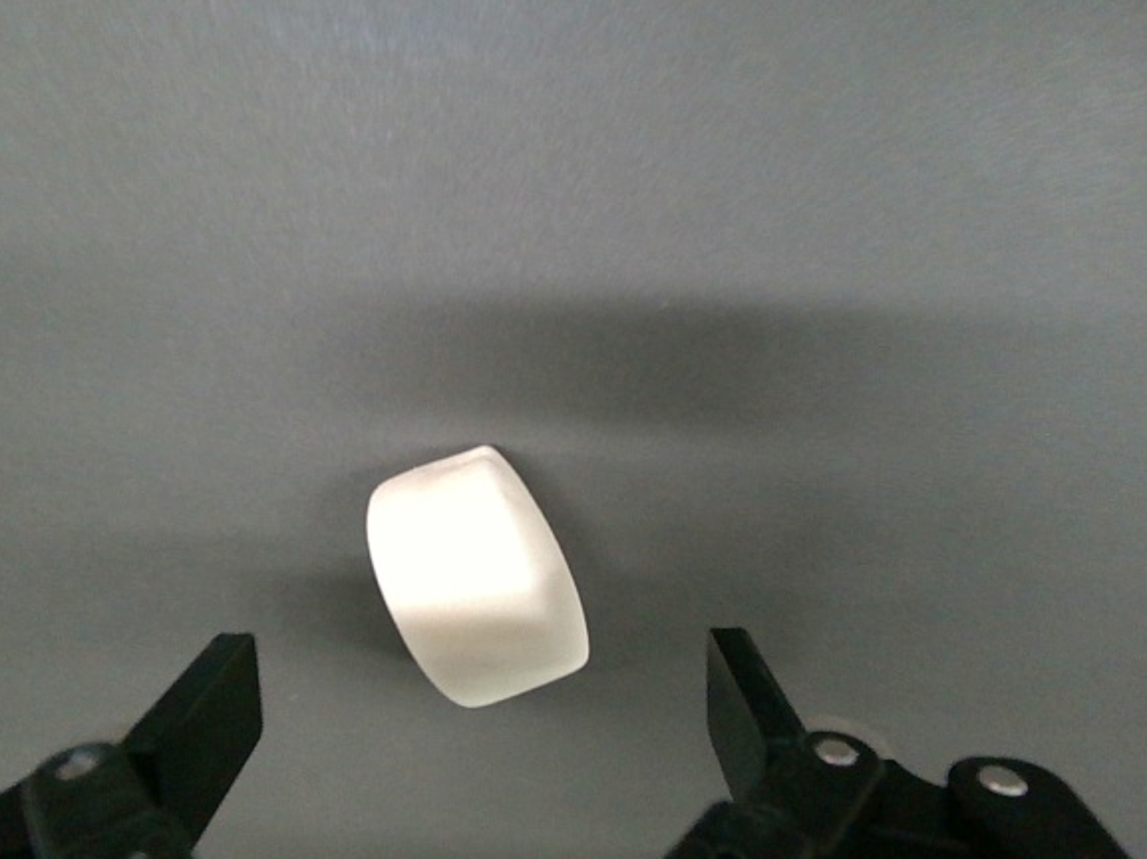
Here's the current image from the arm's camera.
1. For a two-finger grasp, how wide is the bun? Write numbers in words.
forty-one millimetres
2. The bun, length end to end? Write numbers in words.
fifty-eight millimetres
